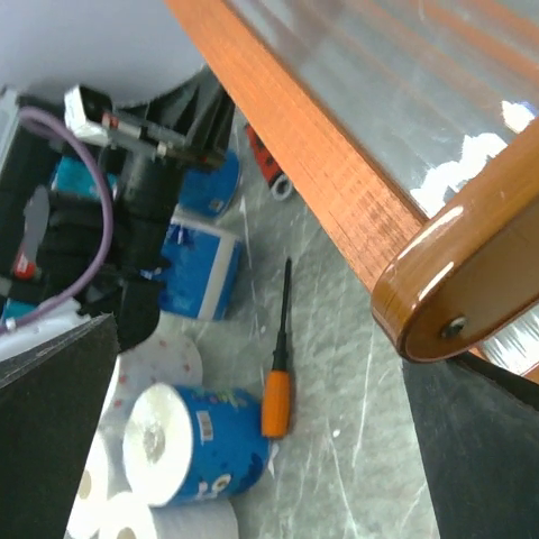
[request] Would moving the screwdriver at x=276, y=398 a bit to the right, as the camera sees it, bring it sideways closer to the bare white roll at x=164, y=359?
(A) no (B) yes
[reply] (A) no
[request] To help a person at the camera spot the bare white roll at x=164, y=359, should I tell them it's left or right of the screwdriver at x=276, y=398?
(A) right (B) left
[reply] (B) left
